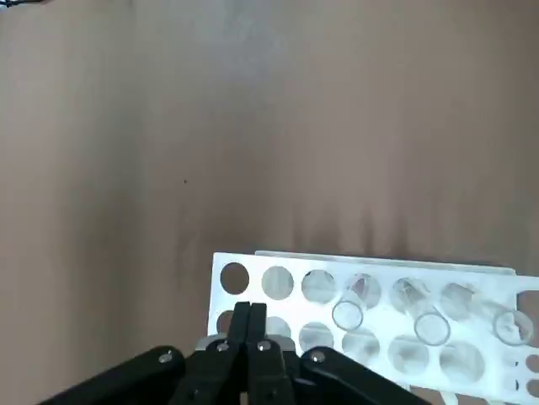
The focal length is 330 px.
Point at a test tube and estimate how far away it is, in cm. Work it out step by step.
Pixel: (431, 326)
Edges: (405, 278), (440, 345)
Size in pixels = √((440 − 405)² + (345 − 278)²) = 76 px
Actual size ≈ 4.7 cm
Depth = focal length × actual size / size in pixels = 330 × 4.7 / 76 = 20.4 cm
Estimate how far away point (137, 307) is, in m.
0.36
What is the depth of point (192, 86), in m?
0.38
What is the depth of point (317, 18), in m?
0.34
